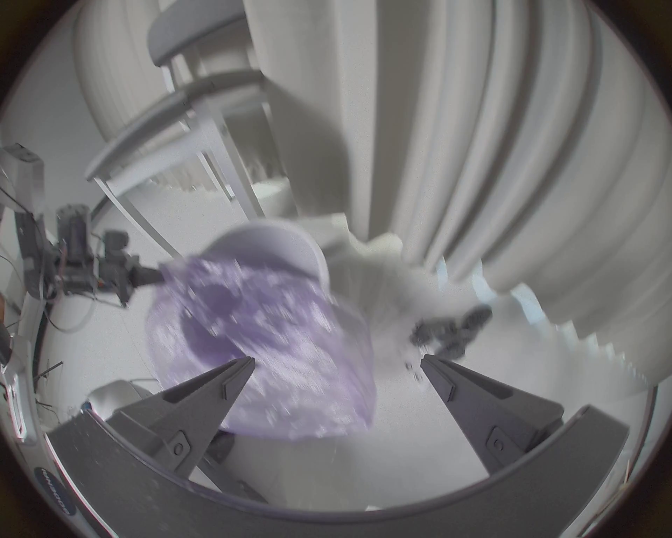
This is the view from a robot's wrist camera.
**Question:** Pick the farther one: the point at (489,219) or the point at (472,285). Answer in a sentence.
**Answer:** Looking at the point at (489,219) and the point at (472,285), the one further back is the point at (472,285).

**Question:** Pick the farther one: the point at (448,173) or the point at (393,301). Answer in a sentence.
**Answer:** Looking at the point at (448,173) and the point at (393,301), the one further back is the point at (393,301).

**Question:** Is the point at (403,331) less than 900 mm from the camera?
**Answer:** yes

**Question:** How much distance separates the camera from the point at (492,269)? Tell me briefly.
**Answer:** The point at (492,269) sits 389 mm from the camera.

**Question:** Measure how far the point at (472,285) and the point at (492,269) are from each other. Answer in a sentence.
**Answer:** Going straight from the point at (472,285) to the point at (492,269) covers 73 mm.

**Question:** Report the depth value at the point at (326,158). Use a full sentence.
**Answer:** The distance from the camera to the point at (326,158) comes out to 404 mm.

